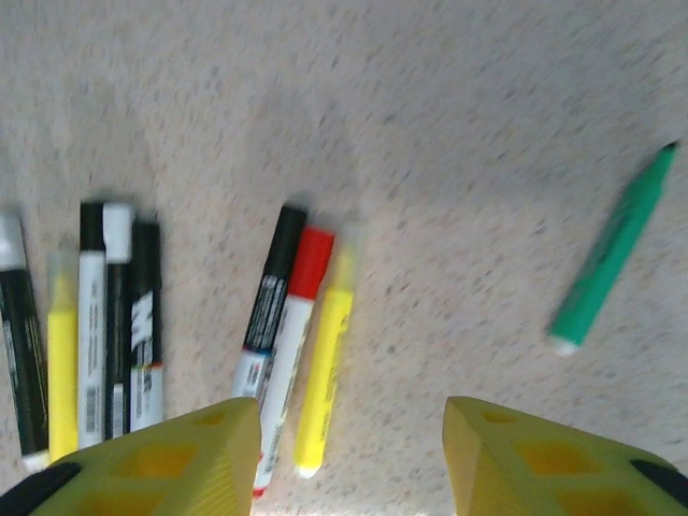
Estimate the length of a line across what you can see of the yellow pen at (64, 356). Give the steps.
Real size: about 1.5 cm
Opposite edges: (48, 356), (76, 356)
Size in pixels = 76 - 48 = 28 px
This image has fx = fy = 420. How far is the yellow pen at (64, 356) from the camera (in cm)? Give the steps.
Distance = focal length * real size / size in pixels = 420 * 1.5 / 28 = 22.5 cm
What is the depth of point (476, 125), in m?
0.233
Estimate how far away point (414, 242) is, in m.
0.231
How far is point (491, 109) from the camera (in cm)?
23.3
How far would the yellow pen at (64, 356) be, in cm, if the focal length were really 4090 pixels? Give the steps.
Distance = focal length * real size / size in pixels = 4090 * 1.5 / 28 = 219.1 cm
